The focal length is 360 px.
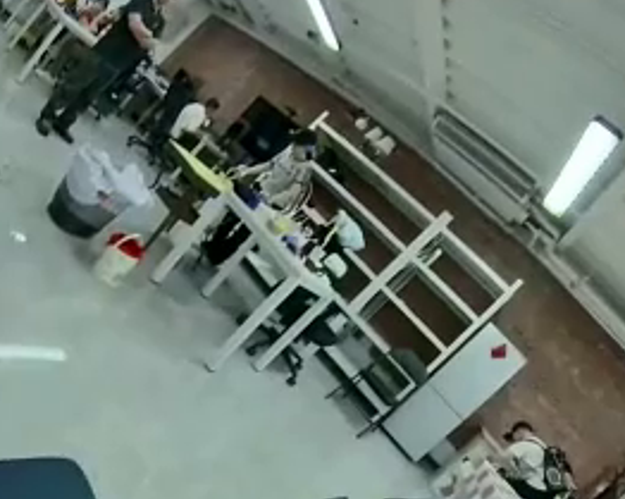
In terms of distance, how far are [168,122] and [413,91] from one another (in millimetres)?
3172

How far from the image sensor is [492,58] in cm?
267.7

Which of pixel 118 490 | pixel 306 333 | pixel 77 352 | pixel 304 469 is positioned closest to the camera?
pixel 118 490

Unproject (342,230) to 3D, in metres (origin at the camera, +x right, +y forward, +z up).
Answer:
(0.217, 2.689, 0.145)

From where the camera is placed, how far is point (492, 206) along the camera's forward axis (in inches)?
157.25

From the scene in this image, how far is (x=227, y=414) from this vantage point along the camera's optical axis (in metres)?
1.732

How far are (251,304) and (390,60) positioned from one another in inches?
125.85

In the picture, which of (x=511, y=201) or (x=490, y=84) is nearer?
(x=490, y=84)

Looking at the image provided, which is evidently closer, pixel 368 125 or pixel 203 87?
pixel 368 125

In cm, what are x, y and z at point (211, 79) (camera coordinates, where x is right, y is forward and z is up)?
(-156.4, 549.0, 260.8)

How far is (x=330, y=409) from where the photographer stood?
2.762m

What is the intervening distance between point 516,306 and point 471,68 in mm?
2570

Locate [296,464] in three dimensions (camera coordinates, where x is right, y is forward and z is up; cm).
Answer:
(-11.5, 176.4, -117.1)

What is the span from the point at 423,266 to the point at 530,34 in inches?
89.99

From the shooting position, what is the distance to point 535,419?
324.0 cm

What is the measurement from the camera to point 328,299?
7.630ft

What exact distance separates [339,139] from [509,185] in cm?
203.4

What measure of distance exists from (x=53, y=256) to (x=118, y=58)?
201.1 cm

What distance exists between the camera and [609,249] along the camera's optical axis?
2893 millimetres

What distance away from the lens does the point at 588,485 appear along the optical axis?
109.21 inches

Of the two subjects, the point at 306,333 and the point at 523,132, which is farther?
the point at 523,132

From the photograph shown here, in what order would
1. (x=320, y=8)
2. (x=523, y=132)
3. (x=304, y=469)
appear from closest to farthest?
(x=304, y=469), (x=523, y=132), (x=320, y=8)

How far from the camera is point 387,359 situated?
3451 millimetres
